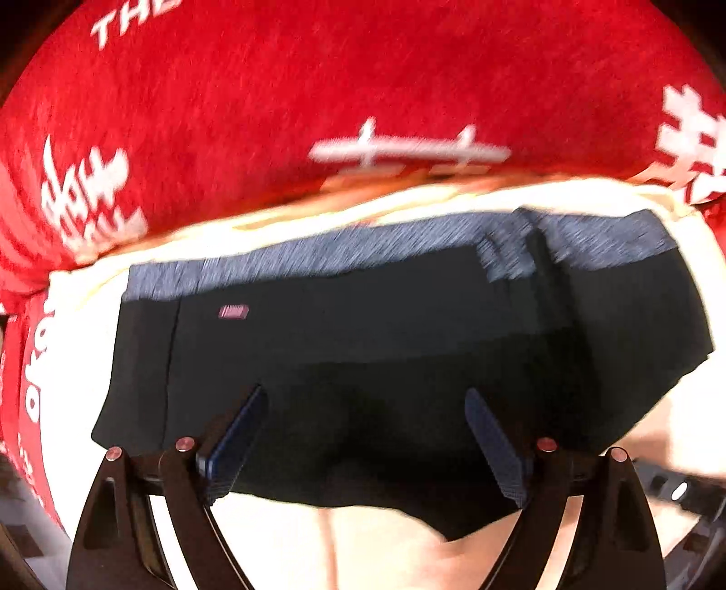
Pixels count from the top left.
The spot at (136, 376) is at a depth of 6.8 inches.
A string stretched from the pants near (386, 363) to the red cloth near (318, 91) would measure 6.8 inches.
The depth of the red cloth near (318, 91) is 5.0 inches.
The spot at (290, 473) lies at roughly 5.8 inches from the camera.
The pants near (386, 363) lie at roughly 6.7 inches from the camera.
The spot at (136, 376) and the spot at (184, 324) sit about 2.7 inches from each other.
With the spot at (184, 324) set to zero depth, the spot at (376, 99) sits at -2.2 inches.
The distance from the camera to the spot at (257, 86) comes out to 4.7 inches.
